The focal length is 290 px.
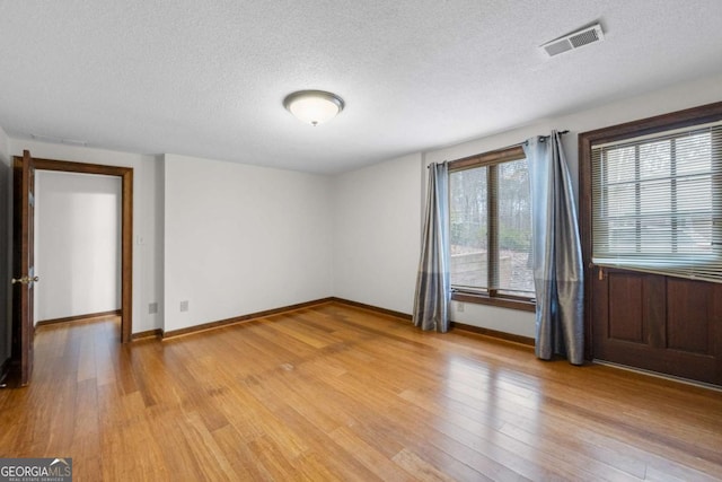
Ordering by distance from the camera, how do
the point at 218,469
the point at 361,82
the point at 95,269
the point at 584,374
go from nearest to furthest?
1. the point at 218,469
2. the point at 361,82
3. the point at 584,374
4. the point at 95,269

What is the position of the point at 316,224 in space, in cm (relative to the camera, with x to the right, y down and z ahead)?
(-86, -32, 562)

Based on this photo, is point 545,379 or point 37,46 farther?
point 545,379

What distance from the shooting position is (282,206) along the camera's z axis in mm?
5102

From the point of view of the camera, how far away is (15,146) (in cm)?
330

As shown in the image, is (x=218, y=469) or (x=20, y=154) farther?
(x=20, y=154)

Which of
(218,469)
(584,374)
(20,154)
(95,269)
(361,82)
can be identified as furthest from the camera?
(95,269)

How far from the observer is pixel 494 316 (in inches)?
142

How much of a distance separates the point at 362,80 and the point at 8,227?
407 centimetres

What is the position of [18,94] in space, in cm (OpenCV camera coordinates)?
(-267, -114, 229)

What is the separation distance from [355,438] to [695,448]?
6.55 ft

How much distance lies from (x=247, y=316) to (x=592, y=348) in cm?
443

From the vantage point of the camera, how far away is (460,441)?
5.92 ft

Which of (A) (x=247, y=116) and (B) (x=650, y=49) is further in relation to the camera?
(A) (x=247, y=116)

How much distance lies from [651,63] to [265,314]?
5.17 m

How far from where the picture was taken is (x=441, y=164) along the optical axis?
158 inches

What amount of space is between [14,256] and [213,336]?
7.35ft

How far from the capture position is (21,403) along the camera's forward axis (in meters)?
2.27

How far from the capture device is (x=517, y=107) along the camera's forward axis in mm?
2713

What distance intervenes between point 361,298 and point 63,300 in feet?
15.4

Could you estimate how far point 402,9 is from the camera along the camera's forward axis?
1492 millimetres

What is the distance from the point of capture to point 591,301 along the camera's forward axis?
2.90m

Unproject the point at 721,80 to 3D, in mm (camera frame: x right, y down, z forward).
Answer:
(2768, -1230, 2248)
